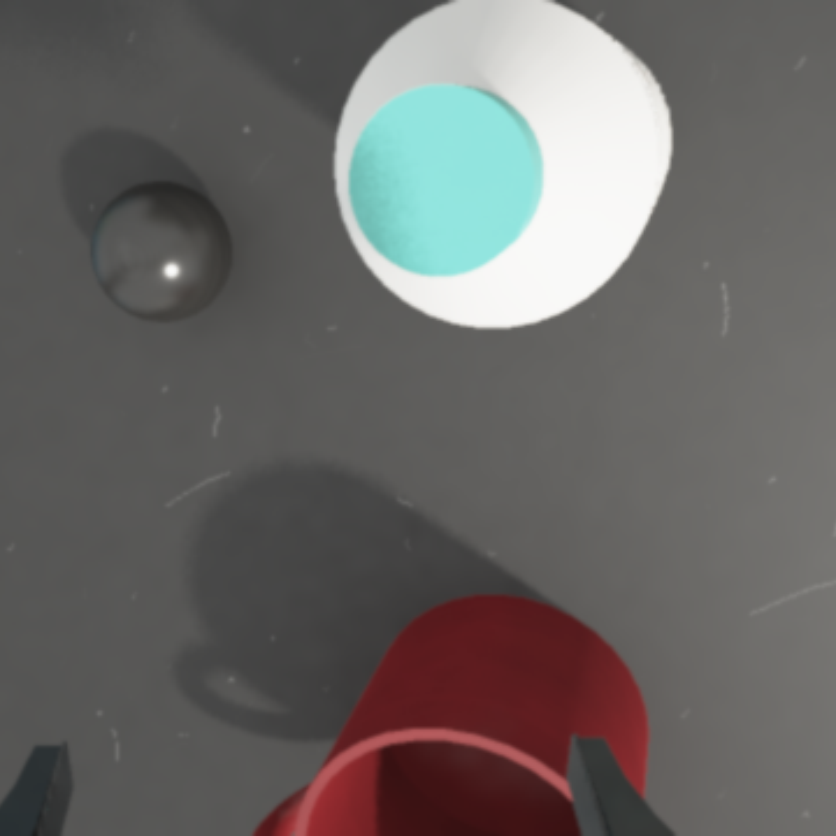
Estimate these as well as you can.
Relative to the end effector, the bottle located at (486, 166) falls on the right.
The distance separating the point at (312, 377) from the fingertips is 21 centimetres.
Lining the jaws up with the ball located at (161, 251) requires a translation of 4 centimetres left and 1 centimetre up.
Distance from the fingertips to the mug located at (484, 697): 15 centimetres.
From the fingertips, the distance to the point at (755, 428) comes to 21 centimetres.
